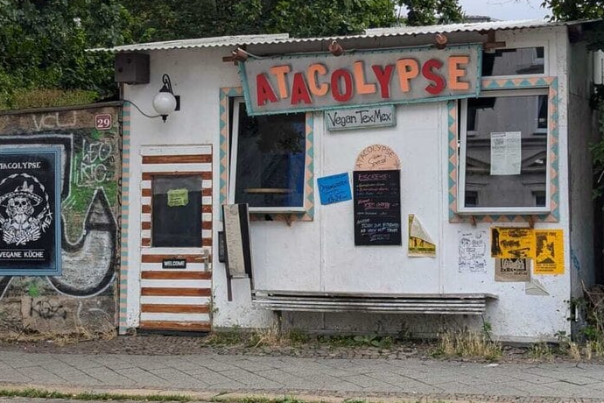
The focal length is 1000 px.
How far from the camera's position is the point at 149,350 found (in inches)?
475

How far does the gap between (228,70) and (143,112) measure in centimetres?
126

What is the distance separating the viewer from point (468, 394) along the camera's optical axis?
30.5 feet

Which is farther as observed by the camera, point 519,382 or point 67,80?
point 67,80

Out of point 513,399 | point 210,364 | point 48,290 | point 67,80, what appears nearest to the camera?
point 513,399

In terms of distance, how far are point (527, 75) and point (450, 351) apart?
3.23 m

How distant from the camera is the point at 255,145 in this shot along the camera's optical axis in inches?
495

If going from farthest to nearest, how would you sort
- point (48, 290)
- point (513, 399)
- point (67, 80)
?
point (67, 80)
point (48, 290)
point (513, 399)

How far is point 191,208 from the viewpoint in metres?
12.8

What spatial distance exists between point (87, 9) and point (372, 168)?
6593mm

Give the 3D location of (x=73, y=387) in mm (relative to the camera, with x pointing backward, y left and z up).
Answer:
(-10234, 2303, -1879)

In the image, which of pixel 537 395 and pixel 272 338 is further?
pixel 272 338

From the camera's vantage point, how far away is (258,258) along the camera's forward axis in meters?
12.4

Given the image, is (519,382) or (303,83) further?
(303,83)

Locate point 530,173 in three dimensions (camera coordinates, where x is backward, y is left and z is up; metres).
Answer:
(-11.31, -2.60, 0.31)

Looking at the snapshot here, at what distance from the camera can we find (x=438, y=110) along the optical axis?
38.3 feet

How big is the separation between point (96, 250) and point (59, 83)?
586 centimetres

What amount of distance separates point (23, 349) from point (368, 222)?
4.53m

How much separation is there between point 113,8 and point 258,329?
6.43m

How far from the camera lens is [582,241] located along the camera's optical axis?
1194 centimetres

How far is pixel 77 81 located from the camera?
18548 millimetres

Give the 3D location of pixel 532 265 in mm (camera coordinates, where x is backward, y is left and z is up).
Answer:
(-11293, -2609, -728)

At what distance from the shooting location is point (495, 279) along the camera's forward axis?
1149 centimetres
